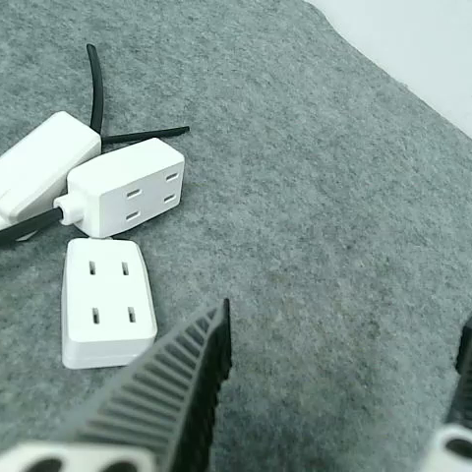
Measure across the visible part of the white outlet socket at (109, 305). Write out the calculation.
Real size ≈ 4.8 cm
Opposite edges: (109, 239), (109, 366)
Size in pixels = 366 − 239 = 127 px
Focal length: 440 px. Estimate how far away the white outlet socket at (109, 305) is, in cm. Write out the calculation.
Depth = focal length × real size ÷ size in pixels = 440 × 4.8 ÷ 127 = 16.6 cm
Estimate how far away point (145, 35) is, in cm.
27.7
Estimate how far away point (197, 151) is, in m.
0.246
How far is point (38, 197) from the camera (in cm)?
16.3
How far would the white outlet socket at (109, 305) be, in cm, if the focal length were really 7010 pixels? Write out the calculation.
Depth = focal length × real size ÷ size in pixels = 7010 × 4.8 ÷ 127 = 264.9 cm
